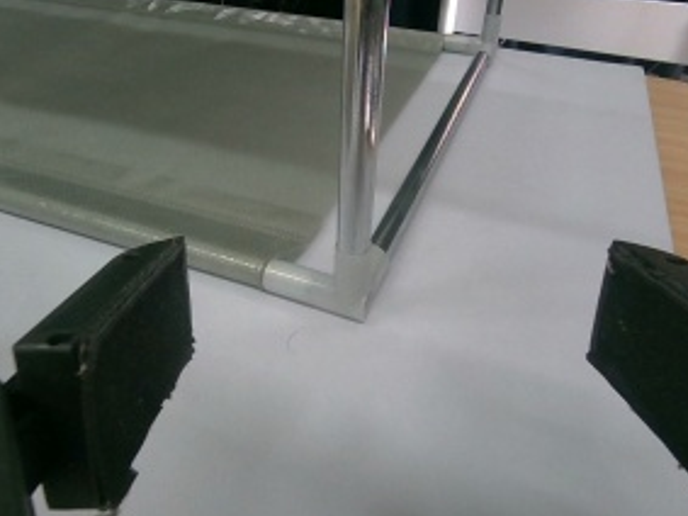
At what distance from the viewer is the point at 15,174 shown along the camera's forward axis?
0.756ft

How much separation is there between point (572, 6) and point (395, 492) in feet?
5.00

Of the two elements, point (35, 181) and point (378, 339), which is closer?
point (378, 339)

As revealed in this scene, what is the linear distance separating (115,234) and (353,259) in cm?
9.6

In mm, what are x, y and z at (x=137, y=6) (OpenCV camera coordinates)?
(-170, -208, 427)

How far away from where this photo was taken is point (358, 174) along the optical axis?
5.66 inches

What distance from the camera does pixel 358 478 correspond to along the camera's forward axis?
5.18 inches

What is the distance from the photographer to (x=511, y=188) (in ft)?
0.78

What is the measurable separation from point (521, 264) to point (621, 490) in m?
0.09

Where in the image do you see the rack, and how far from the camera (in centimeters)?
[361,137], 13.8 centimeters

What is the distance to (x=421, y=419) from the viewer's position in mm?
145

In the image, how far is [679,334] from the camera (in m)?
0.08

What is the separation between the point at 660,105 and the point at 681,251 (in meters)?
0.16

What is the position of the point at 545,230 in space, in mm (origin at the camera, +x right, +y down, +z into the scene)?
(81, -11, 214)

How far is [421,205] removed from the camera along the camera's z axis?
22.5 centimetres

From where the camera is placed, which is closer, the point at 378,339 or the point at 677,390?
the point at 677,390

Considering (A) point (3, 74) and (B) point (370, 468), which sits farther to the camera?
(A) point (3, 74)

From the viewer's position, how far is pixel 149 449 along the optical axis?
0.443ft
